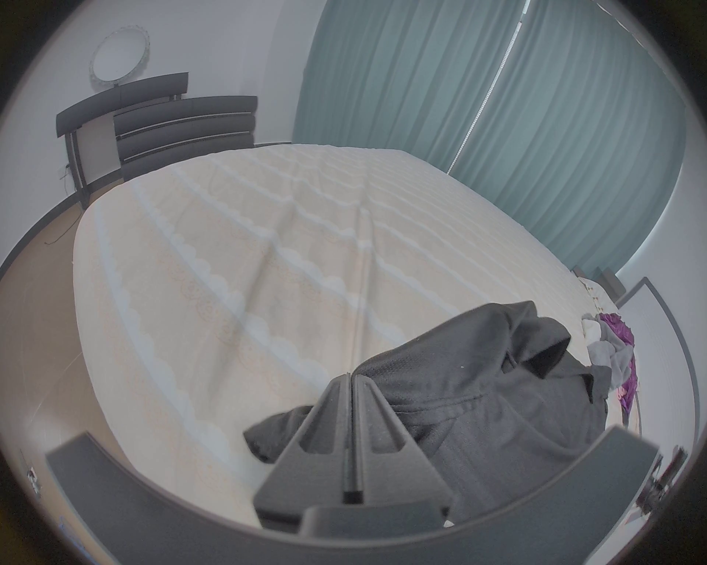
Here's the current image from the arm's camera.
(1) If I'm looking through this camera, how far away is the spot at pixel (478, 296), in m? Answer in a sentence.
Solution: The spot at pixel (478, 296) has a depth from the camera of 0.244 m.
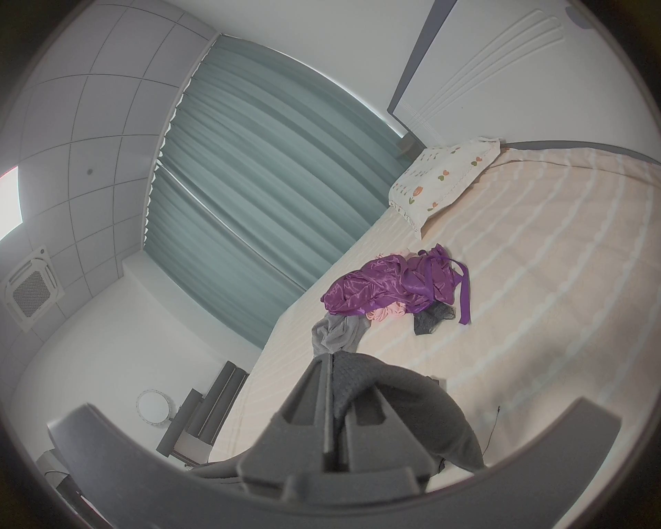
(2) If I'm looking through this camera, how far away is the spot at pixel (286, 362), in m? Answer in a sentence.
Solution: The spot at pixel (286, 362) has a depth from the camera of 0.799 m.
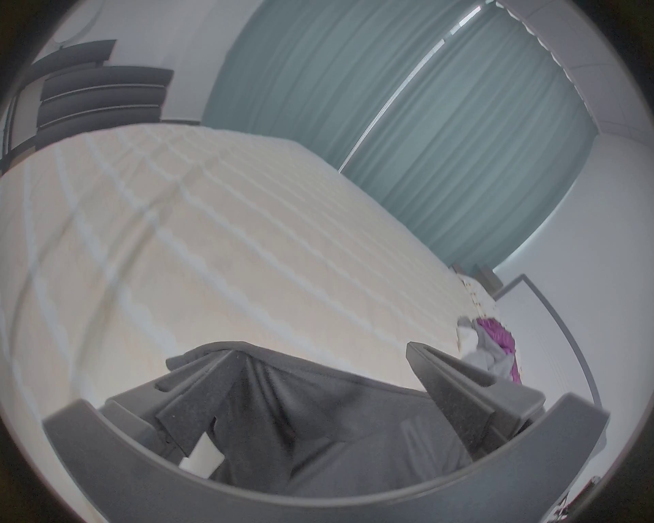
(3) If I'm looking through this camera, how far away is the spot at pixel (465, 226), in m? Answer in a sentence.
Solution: The spot at pixel (465, 226) has a depth from the camera of 1.236 m.
